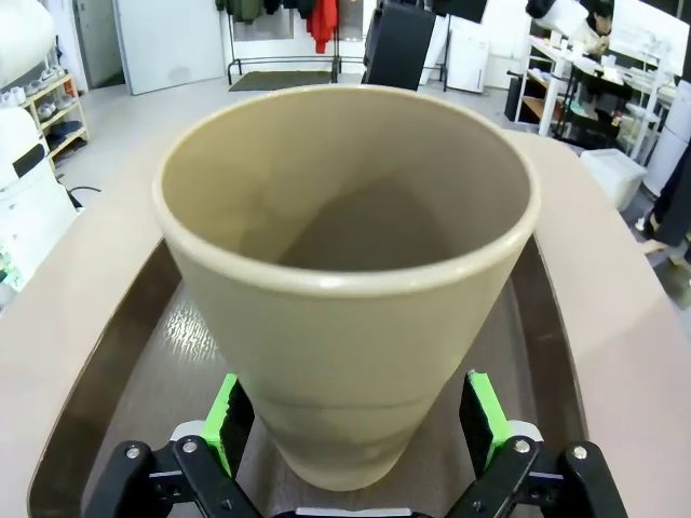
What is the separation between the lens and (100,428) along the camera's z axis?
0.18 m

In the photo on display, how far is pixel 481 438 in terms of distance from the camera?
10.5 centimetres

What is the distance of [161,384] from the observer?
0.21 metres

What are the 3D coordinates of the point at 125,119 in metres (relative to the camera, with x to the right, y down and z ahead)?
(-1.987, -1.322, 2.902)

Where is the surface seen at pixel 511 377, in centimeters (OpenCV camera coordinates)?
(9.7, 6.6, 21.7)

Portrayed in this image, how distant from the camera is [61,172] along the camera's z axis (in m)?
2.27

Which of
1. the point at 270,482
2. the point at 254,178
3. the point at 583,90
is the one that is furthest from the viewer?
the point at 583,90

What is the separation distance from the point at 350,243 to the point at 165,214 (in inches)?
2.80

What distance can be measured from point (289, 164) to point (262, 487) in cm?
15.4

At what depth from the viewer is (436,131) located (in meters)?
0.10

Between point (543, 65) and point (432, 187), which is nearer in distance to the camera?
point (432, 187)

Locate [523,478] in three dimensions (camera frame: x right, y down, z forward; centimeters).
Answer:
(4.1, 5.0, 7.8)

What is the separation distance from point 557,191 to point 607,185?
1821mm

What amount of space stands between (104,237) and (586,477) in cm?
38.9

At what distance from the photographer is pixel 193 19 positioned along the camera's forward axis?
3.03 meters

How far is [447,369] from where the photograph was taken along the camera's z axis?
0.278 ft

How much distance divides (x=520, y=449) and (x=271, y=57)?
400.4 centimetres

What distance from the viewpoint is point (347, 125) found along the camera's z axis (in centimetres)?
10.7

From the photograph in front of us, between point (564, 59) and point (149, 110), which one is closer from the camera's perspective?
point (564, 59)

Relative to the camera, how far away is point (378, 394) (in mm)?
78

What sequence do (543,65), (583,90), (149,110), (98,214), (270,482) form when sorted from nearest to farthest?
(270,482) → (98,214) → (583,90) → (543,65) → (149,110)

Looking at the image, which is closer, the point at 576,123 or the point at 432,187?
the point at 432,187

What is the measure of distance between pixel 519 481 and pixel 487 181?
0.243 ft
